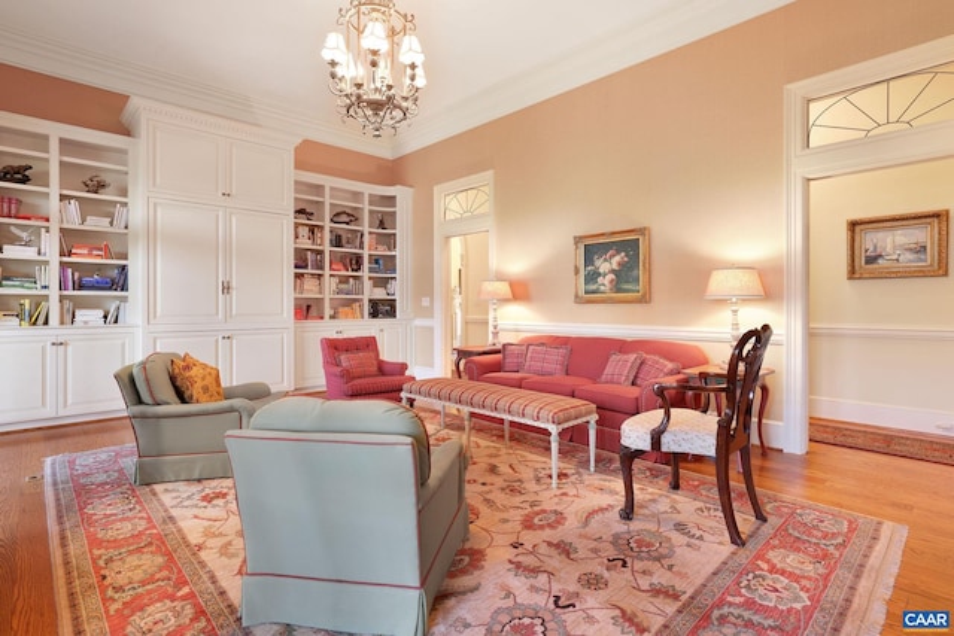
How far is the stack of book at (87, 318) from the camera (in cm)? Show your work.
Edges: (73, 317), (104, 317)
Actual size: about 30.4 cm
Apparent size = 104 - 73 = 31 px
Focal length: about 490 px
Depth = focal length * actual size / apparent size = 490 * 30.4 / 31 = 480.5 cm
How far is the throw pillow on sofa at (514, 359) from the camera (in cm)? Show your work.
Edges: (514, 343), (514, 372)
Actual size: about 31.1 cm
Apparent size = 372 - 343 = 29 px
Depth = focal length * actual size / apparent size = 490 * 31.1 / 29 = 525.5 cm
